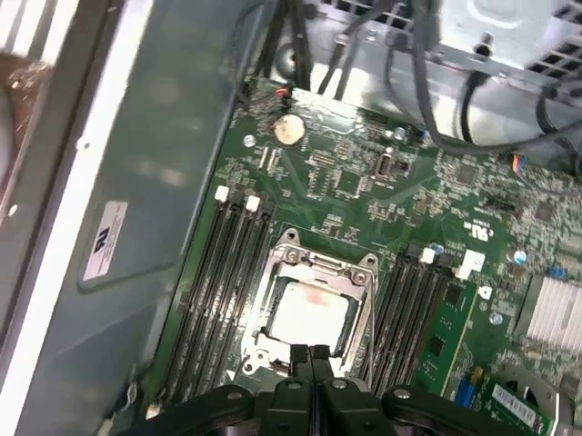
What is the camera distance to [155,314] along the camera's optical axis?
0.23 m

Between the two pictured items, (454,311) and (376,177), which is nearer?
(454,311)

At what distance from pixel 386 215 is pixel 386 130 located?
57mm

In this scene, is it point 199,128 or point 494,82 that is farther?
point 494,82

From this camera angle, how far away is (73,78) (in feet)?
0.31

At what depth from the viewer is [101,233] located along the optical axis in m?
0.13

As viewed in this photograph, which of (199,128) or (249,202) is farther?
(249,202)

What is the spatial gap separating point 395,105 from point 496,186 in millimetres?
88

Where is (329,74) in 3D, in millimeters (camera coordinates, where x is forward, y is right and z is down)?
(257, 29, -106)

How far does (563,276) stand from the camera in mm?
238

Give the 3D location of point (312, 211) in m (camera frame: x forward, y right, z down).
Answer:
(0.242, 0.016, -0.007)

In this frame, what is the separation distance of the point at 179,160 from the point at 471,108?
0.668ft

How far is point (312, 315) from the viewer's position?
23.4 cm

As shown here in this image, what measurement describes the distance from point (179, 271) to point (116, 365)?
0.07m

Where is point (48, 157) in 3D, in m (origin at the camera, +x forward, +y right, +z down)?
(0.094, -0.063, -0.017)

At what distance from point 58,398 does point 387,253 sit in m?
0.19

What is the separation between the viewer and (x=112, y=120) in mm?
95

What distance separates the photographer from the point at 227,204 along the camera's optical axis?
0.771 ft

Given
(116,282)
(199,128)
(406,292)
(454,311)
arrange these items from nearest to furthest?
(116,282) < (199,128) < (454,311) < (406,292)

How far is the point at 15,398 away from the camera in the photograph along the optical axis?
0.310 feet

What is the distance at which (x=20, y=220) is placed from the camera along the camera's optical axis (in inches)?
3.68

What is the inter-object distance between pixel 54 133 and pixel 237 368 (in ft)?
0.64

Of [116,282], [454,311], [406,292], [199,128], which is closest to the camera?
[116,282]
